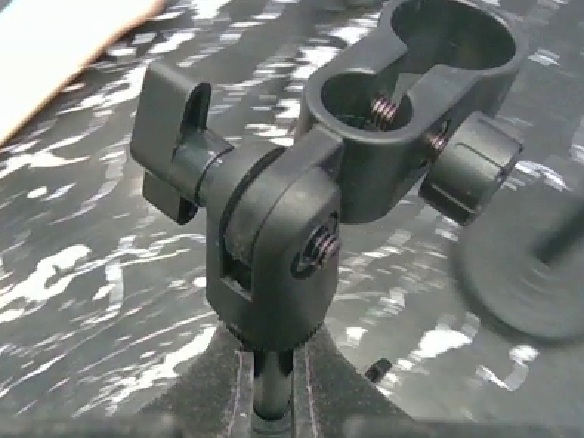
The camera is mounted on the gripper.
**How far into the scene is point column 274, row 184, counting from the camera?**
3.7 inches

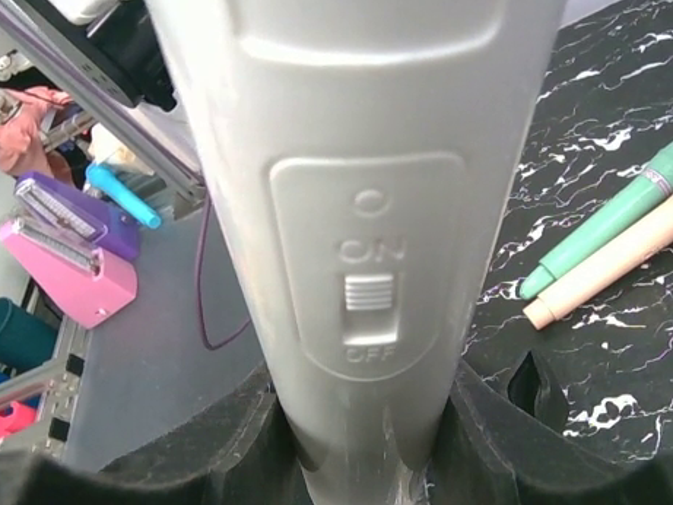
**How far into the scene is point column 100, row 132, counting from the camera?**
44.5 inches

